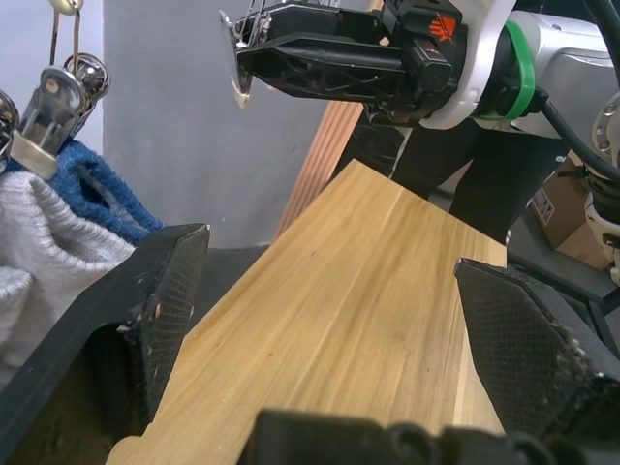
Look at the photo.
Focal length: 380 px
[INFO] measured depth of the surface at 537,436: 6.8 centimetres
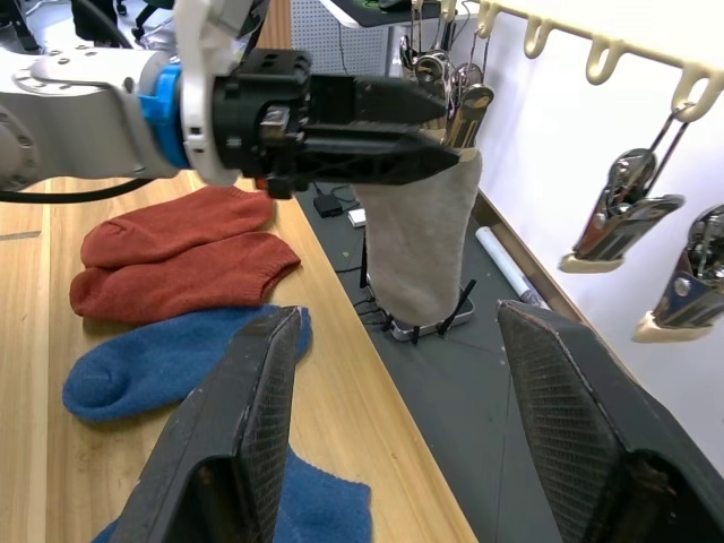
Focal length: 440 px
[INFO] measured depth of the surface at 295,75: 19.9 centimetres
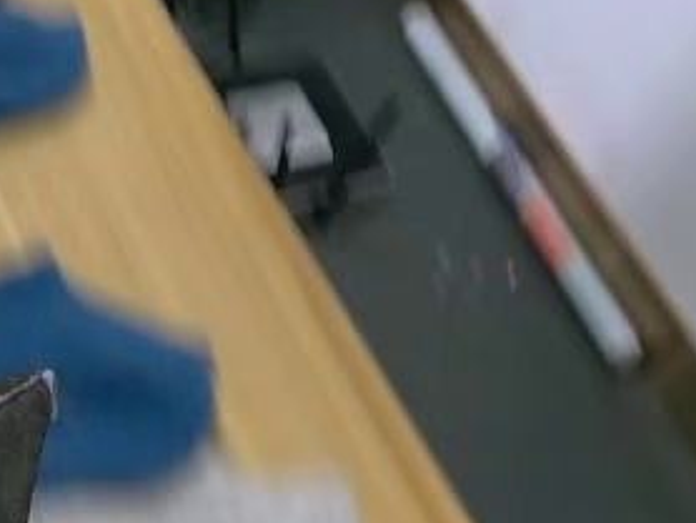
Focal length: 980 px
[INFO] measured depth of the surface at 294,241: 40.0 centimetres
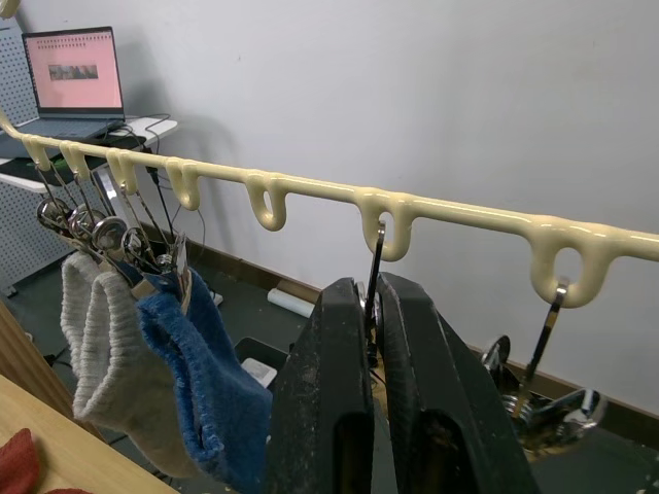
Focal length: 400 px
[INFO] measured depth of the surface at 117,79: 107.3 centimetres
